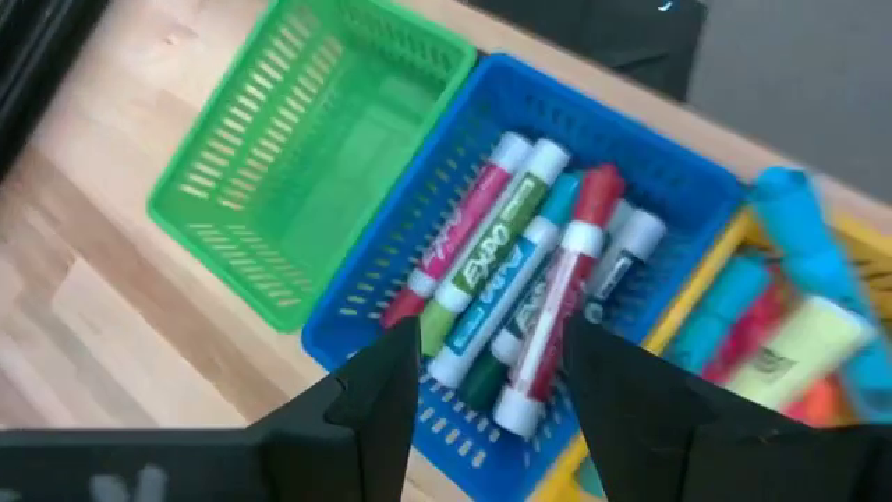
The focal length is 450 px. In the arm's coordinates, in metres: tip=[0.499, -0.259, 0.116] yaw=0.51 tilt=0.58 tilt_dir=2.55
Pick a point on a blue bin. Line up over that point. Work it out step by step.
Blue bin: pixel (512, 98)
Spot straight below the gripper: (532, 327)
Gap right in the picture ≈ -0.006 m
Gap up in the picture ≈ 0.102 m
Picture right, in the arm's axes = (cos(yaw), sin(yaw)) = (cos(0.51), sin(0.51)) = (0.873, 0.488)
Picture up, in the arm's axes = (-sin(yaw), cos(yaw)) = (-0.488, 0.873)
Move = gap right × picture right + gap up × picture up = -0.006 × (0.873, 0.488) + 0.102 × (-0.488, 0.873) = (-0.055, 0.086) m
New position = tip + move = (0.499, -0.259) + (-0.055, 0.086) = (0.444, -0.173) m
Length of the move = √((-0.055)² + 0.086²) = 0.102 m
Lined up before the move (within 0.02 m)? 0.102 ≥ 0.02, so no
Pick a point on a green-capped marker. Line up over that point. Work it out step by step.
Green-capped marker: pixel (463, 285)
Spot straight below the gripper: (532, 327)
Gap right in the picture ≈ -0.033 m
Gap up in the picture ≈ 0.019 m
Picture right, in the arm's axes = (cos(yaw), sin(yaw)) = (cos(0.51), sin(0.51)) = (0.873, 0.488)
Picture up, in the arm's axes = (-sin(yaw), cos(yaw)) = (-0.488, 0.873)
Move = gap right × picture right + gap up × picture up = -0.033 × (0.873, 0.488) + 0.019 × (-0.488, 0.873) = (-0.038, 0.000) m
New position = tip + move = (0.499, -0.259) + (-0.038, 0.000) = (0.461, -0.259) m
Length of the move = √((-0.038)² + 0.000²) = 0.038 m
Lined up before the move (within 0.02 m)? 0.038 ≥ 0.02, so no
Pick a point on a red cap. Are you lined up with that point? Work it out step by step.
Red cap: pixel (602, 190)
Spot straight below the gripper: (532, 327)
Gap right in the picture ≈ 0.031 m
Gap up in the picture ≈ 0.057 m
Picture right, in the arm's axes = (cos(yaw), sin(yaw)) = (cos(0.51), sin(0.51)) = (0.873, 0.488)
Picture up, in the arm's axes = (-sin(yaw), cos(yaw)) = (-0.488, 0.873)
Move = gap right × picture right + gap up × picture up = 0.031 × (0.873, 0.488) + 0.057 × (-0.488, 0.873) = (-0.001, 0.065) m
New position = tip + move = (0.499, -0.259) + (-0.001, 0.065) = (0.498, -0.194) m
Length of the move = √((-0.001)² + 0.065²) = 0.065 m
Lined up (within 0.02 m)? 0.065 ≥ 0.02, so no
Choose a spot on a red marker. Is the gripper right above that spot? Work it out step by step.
Red marker: pixel (524, 392)
Spot straight below the gripper: (532, 327)
Gap right in the picture ≈ -0.003 m
Gap up in the picture ≈ -0.027 m
Picture right, in the arm's axes = (cos(yaw), sin(yaw)) = (cos(0.51), sin(0.51)) = (0.873, 0.488)
Picture up, in the arm's axes = (-sin(yaw), cos(yaw)) = (-0.488, 0.873)
Move = gap right × picture right + gap up × picture up = -0.003 × (0.873, 0.488) + (-0.027) × (-0.488, 0.873) = (0.011, -0.025) m
New position = tip + move = (0.499, -0.259) + (0.011, -0.025) = (0.510, -0.284) m
Length of the move = √(0.011² + (-0.025)²) = 0.027 m
Lined up (within 0.02 m)? 0.027 ≥ 0.02, so no
